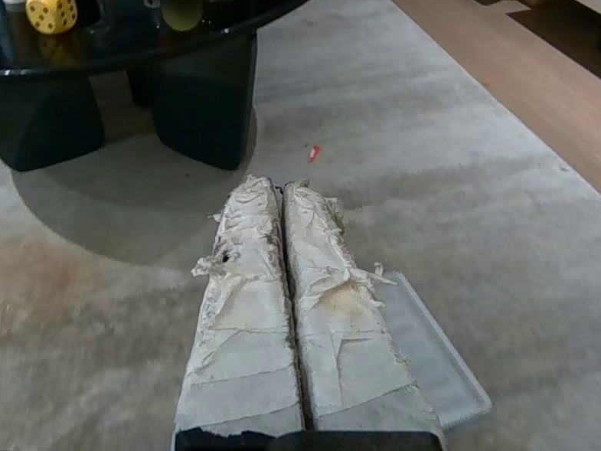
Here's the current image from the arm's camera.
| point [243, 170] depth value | 1118 millimetres. |
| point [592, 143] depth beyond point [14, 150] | 190 millimetres. |
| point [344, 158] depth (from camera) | 1156 millimetres. |
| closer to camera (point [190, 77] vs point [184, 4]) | Point [184, 4]. |
